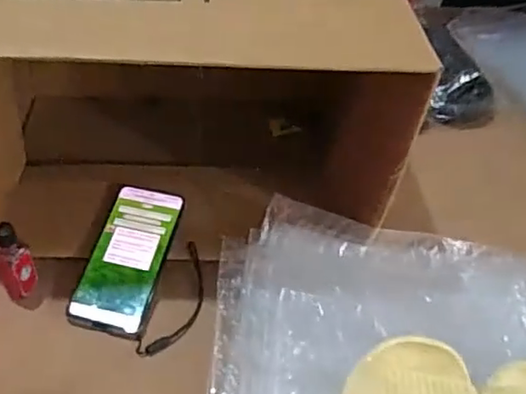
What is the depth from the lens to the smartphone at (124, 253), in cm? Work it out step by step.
Edges: (146, 188), (101, 331)
True size parallel to the image plane ≈ 15.2 cm
Size in pixels = √((146 − 101)² + (331 − 188)²) = 150 px
Focal length ≈ 590 px
Depth = focal length × true size / size in pixels = 590 × 15.2 / 150 = 59.8 cm
